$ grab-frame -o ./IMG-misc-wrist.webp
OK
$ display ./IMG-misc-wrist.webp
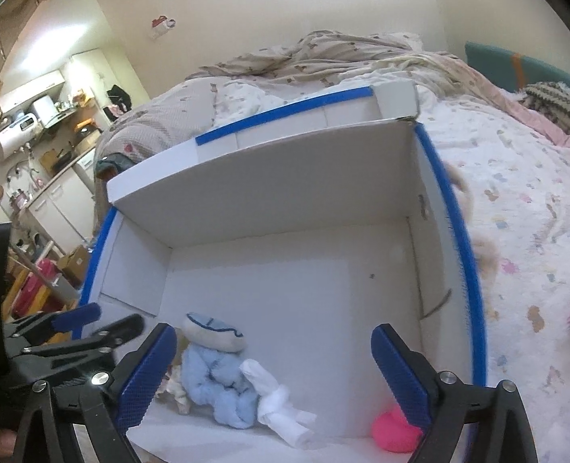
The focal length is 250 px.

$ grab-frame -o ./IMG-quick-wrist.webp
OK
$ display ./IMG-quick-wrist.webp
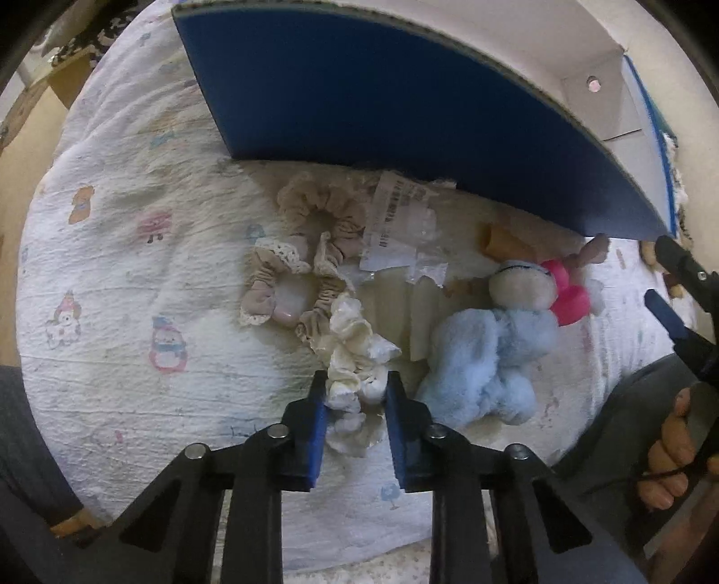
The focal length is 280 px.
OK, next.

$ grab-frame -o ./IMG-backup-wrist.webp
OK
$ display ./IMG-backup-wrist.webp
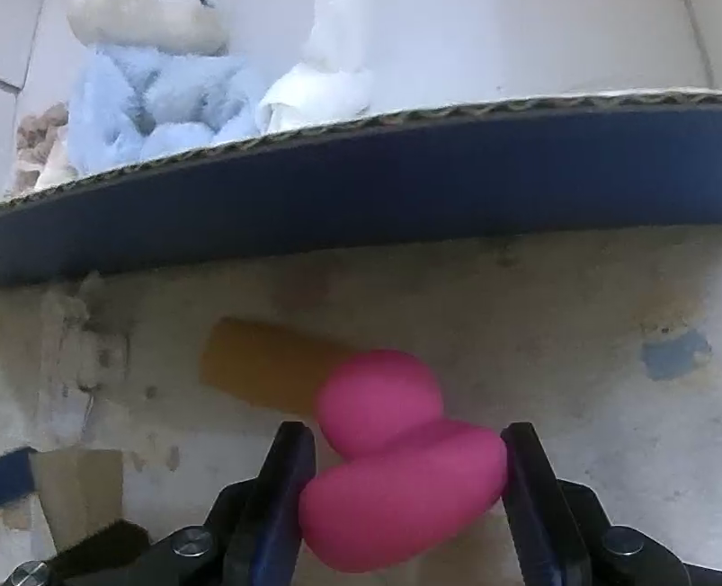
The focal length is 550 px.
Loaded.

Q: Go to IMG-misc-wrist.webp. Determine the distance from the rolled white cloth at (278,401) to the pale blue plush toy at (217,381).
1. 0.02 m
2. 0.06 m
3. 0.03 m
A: 2. 0.06 m
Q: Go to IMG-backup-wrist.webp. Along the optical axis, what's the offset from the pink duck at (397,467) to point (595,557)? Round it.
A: -0.03 m
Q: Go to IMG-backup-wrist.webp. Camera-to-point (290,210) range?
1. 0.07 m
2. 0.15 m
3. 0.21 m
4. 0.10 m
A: 4. 0.10 m
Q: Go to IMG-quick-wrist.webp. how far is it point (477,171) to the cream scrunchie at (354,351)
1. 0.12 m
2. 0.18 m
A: 1. 0.12 m
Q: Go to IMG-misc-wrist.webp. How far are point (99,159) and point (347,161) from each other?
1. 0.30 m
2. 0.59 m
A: 2. 0.59 m
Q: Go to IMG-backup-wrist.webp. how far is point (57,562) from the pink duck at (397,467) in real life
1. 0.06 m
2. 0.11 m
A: 2. 0.11 m
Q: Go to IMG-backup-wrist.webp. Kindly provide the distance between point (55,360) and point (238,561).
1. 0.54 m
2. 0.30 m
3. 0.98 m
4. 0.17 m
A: 4. 0.17 m
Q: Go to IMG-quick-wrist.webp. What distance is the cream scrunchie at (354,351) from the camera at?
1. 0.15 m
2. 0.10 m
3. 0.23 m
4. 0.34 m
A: 2. 0.10 m
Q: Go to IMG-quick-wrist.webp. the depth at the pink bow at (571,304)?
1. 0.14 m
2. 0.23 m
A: 1. 0.14 m
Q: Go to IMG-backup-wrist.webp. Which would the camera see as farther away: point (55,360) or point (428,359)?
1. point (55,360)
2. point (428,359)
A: 1. point (55,360)
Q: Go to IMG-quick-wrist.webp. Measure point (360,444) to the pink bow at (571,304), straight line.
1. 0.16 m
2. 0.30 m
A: 1. 0.16 m
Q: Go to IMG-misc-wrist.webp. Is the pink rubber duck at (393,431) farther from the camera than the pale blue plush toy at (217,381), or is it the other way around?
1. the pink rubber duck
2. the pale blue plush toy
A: 2. the pale blue plush toy
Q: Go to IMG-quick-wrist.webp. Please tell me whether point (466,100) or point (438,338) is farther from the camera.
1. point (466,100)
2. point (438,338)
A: 2. point (438,338)
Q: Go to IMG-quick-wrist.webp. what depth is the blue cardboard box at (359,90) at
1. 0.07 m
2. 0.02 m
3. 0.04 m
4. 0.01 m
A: 1. 0.07 m
